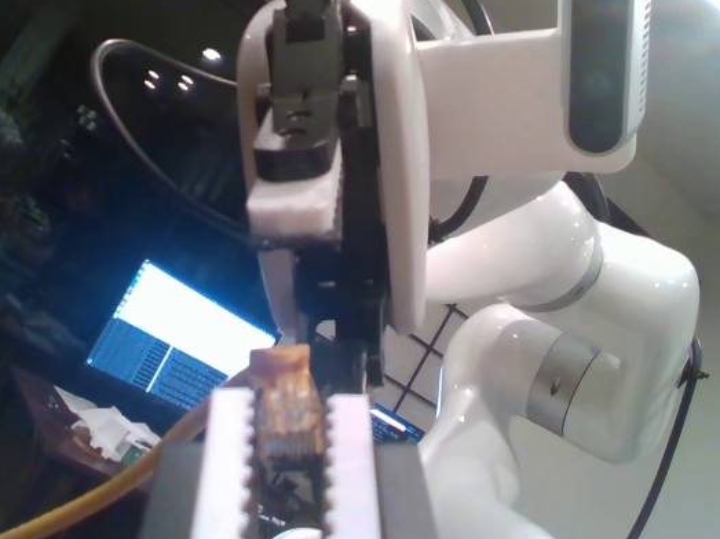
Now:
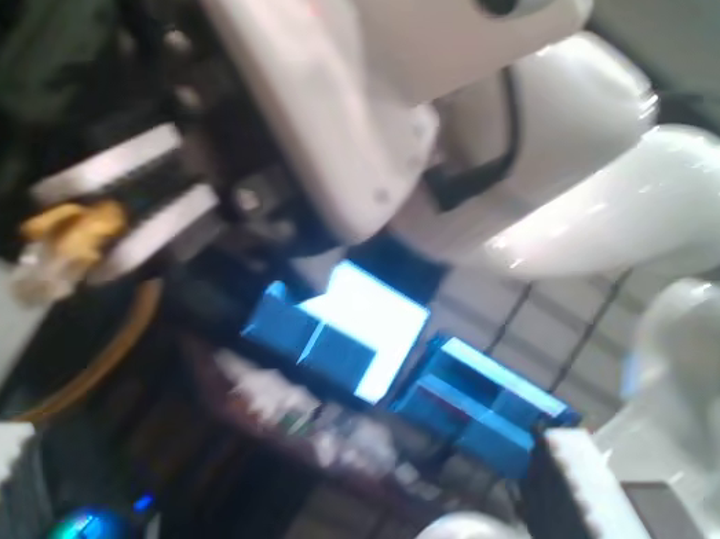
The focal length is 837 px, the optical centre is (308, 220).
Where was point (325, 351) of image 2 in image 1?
[174, 378]
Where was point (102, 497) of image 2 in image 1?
out of view
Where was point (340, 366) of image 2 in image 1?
[190, 394]
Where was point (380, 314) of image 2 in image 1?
[228, 338]
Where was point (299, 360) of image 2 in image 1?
[147, 389]
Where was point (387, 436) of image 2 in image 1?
hidden
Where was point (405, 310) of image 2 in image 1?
[253, 333]
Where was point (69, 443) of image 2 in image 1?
out of view
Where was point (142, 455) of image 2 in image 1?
out of view
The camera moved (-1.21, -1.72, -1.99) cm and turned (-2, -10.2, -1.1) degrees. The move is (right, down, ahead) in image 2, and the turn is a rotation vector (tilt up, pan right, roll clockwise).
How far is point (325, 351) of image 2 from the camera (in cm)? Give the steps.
Same point in image 1: (174, 378)
Lens distortion: small
Without the rotation = (174, 378) rotated by (2, 10.2, 1.1) degrees = (322, 345)
Shift in y = 345 − 351 = -6 px, too small to triangulate
Depth ≈ 238.3 cm
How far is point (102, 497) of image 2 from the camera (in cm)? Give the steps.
Same point in image 1: out of view, so can't triangulate
Depth ≈ 182.1 cm
